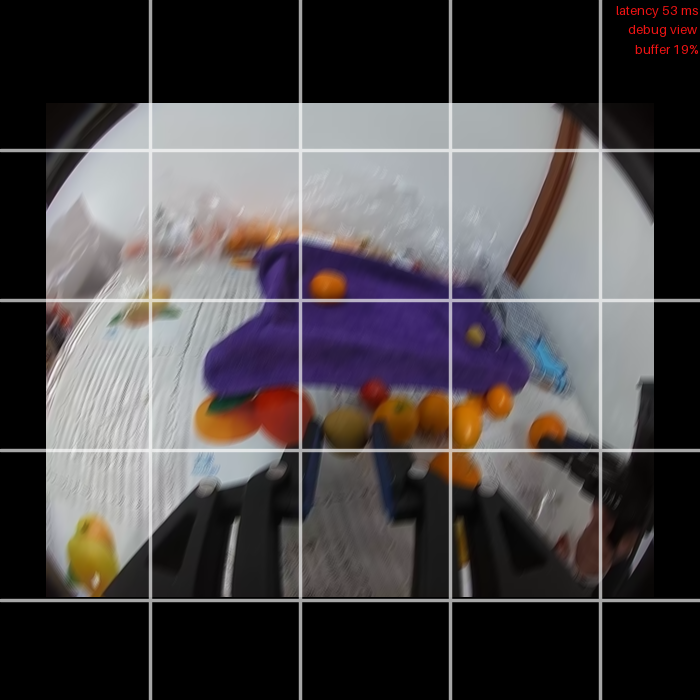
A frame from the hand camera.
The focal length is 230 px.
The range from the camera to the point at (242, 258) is 28.8 centimetres.
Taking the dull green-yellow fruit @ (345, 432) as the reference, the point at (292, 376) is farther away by 5.4 centimetres.
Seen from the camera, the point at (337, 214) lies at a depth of 35.3 centimetres.
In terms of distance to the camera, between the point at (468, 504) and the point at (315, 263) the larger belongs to the point at (315, 263).
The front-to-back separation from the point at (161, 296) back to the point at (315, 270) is 11.5 centimetres.
